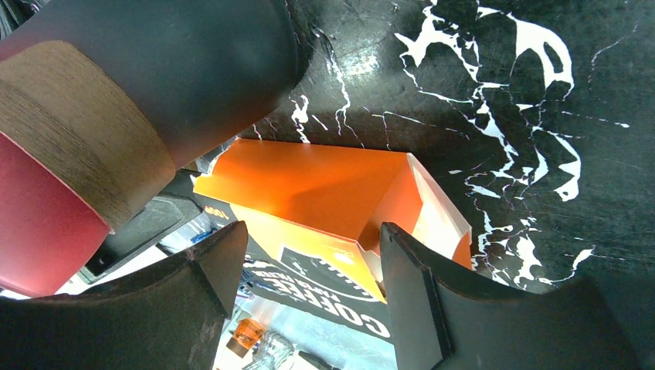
Query: Please compute the straight-line distance between the surface at [624, 119] and the surface at [122, 196]. Report lengths in millimetres. Digits only.
Result: 164
Query: distance camera the surface at [624, 119]
Report lengths in millimetres. Digits only.
Result: 105
Query: In this picture, how far from the camera is the surface at [447, 217]? Report lengths in millimetres. Digits only.
Result: 164
